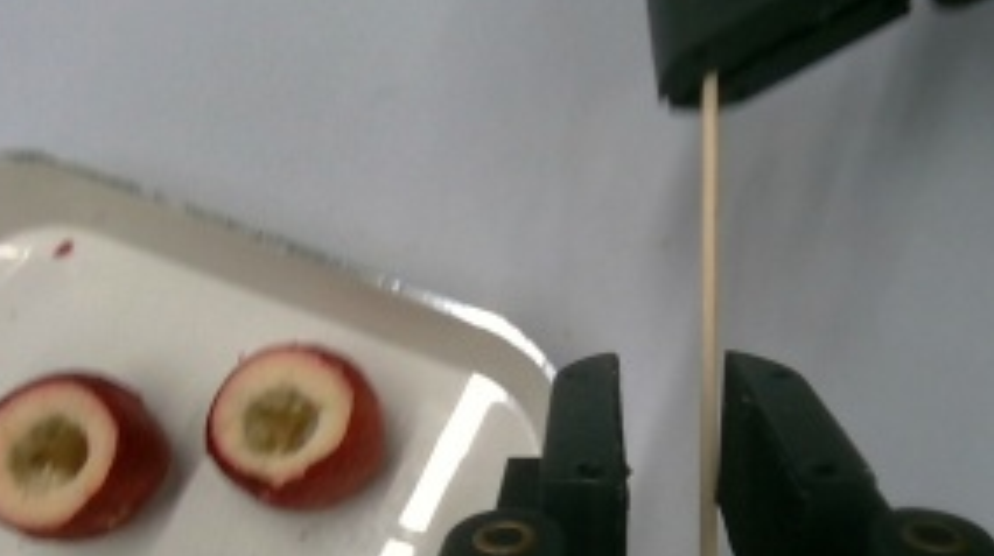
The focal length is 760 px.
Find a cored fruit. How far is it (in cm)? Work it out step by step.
Position in the image: (295, 428)
Edges: (237, 368), (358, 489)
Size in the image = sqrt((358 - 237)^2 + (489 - 368)^2) = 171 px
True size ≈ 3.1 cm
Distance = focal length * true size / size in the image = 760 * 3.1 / 171 = 13.8 cm
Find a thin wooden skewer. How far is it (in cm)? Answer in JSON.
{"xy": [712, 85], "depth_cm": 12.5}
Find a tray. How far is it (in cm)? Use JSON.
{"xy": [33, 271], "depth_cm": 16.2}
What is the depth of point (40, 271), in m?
0.162
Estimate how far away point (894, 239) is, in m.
0.171
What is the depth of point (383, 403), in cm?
15.6
